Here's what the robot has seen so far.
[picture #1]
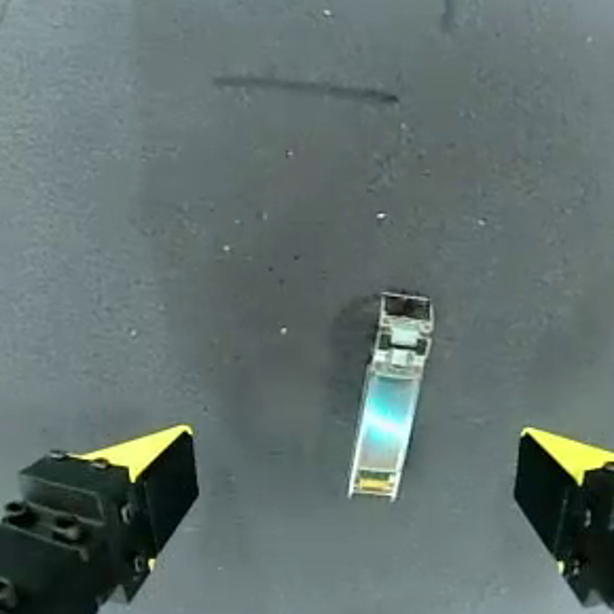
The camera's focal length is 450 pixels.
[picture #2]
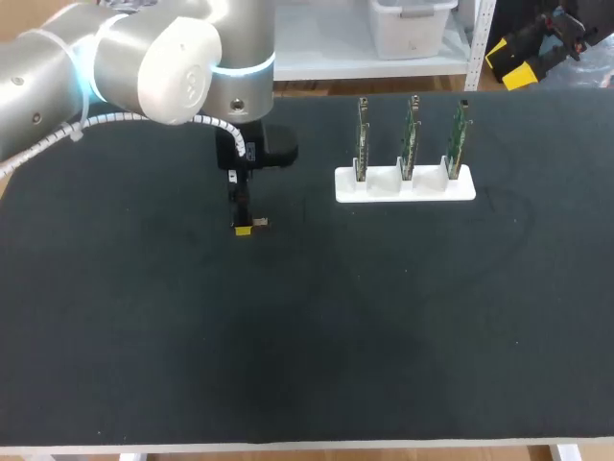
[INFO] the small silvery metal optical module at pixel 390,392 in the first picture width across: 0.015 m
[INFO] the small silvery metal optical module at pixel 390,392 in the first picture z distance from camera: 0.115 m
